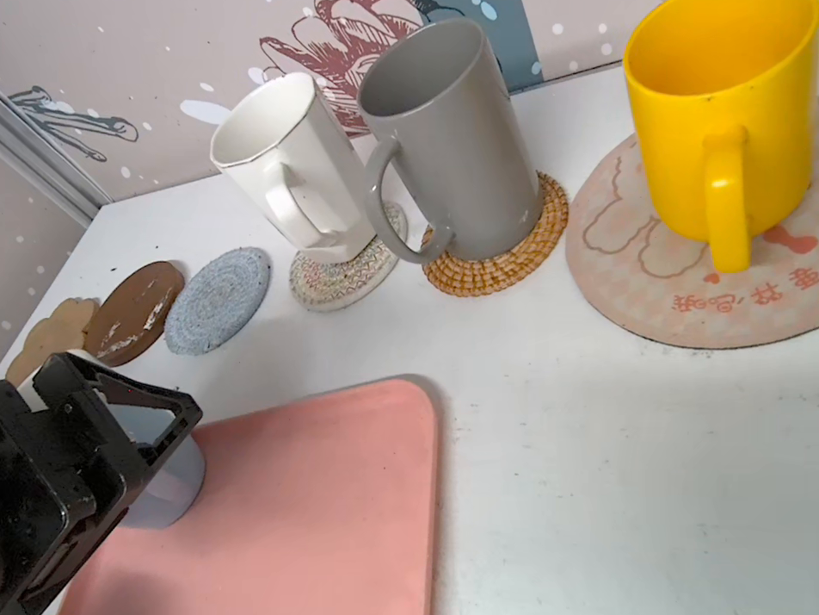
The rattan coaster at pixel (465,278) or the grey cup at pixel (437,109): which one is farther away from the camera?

The rattan coaster.

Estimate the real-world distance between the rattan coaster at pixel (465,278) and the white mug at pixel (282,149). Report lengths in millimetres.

Around 138 mm.

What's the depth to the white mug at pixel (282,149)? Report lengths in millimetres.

Around 358 mm.

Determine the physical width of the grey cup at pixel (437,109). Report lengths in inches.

Around 4 in.

